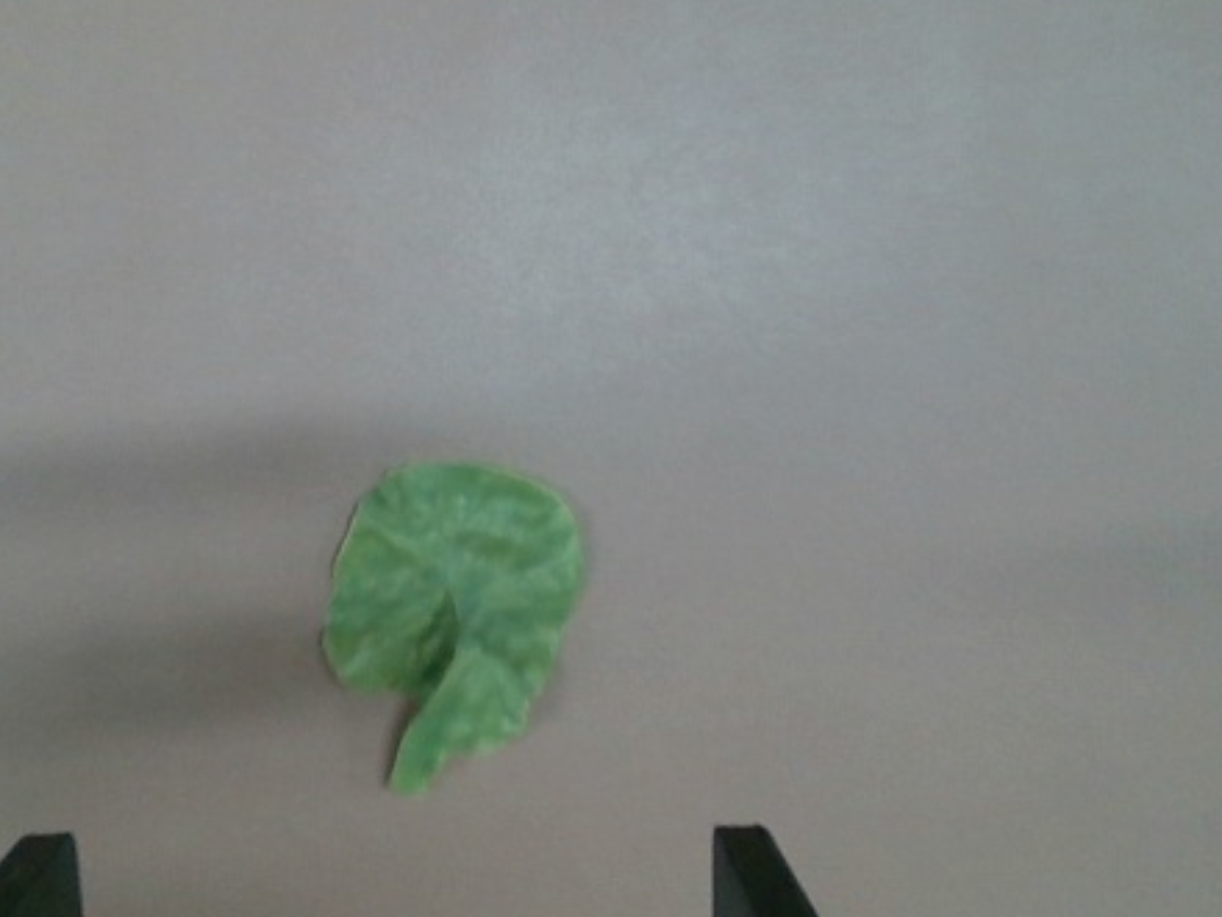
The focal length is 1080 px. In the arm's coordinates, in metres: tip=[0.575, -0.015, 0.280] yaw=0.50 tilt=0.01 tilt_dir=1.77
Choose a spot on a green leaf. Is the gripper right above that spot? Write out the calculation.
Green leaf: pixel (459, 565)
Where the gripper would land: (435, 528)
Gap right in the picture ≈ 0.010 m
Gap up in the picture ≈ -0.016 m
Picture right, in the arm's axes = (cos(yaw), sin(yaw)) = (cos(0.50), sin(0.50)) = (0.878, 0.479)
Picture up, in the arm's axes = (-sin(yaw), cos(yaw)) = (-0.479, 0.878)
Move = gap right × picture right + gap up × picture up = 0.010 × (0.878, 0.479) + (-0.016) × (-0.479, 0.878) = (0.016, -0.009) m
Goal = tip + move = (0.575, -0.015) + (0.016, -0.009) = (0.591, -0.024) m
Length of the move = √(0.016² + (-0.009)²) = 0.018 m
Lined up (within 0.02 m)? 0.018 < 0.02, so yes
